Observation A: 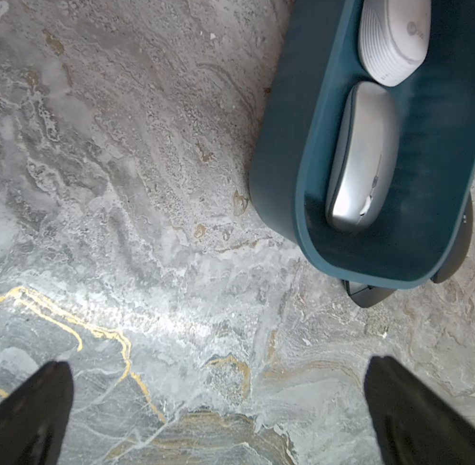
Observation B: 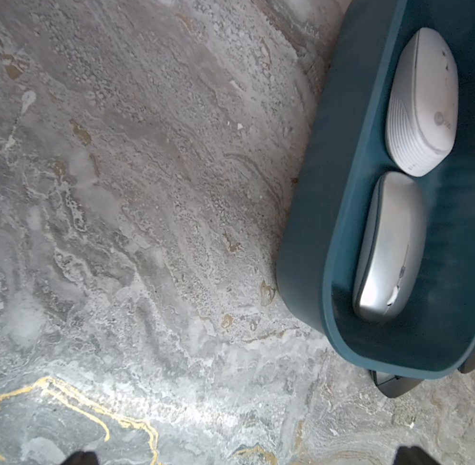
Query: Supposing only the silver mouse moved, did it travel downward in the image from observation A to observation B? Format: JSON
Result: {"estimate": "yes"}
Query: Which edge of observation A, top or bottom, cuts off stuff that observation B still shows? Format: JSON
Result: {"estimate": "top"}
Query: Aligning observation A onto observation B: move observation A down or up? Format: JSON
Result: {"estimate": "down"}
